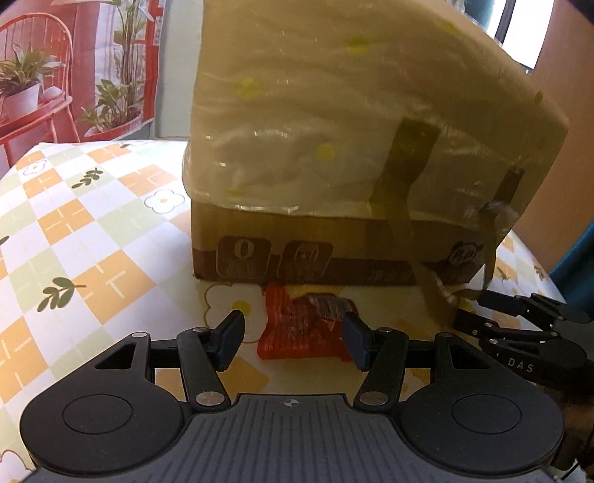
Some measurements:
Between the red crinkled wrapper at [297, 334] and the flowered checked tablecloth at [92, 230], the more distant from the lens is the flowered checked tablecloth.
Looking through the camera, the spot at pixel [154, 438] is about 1.7 inches away.
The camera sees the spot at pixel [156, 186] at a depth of 10.6 inches.
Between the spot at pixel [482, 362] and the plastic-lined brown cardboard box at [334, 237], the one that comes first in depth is the spot at pixel [482, 362].
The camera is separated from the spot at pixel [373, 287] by 8.7 inches.
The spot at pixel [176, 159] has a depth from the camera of 12.5 inches.
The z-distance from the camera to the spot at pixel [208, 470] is 1.4 inches.
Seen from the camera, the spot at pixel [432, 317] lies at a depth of 8.3 inches.
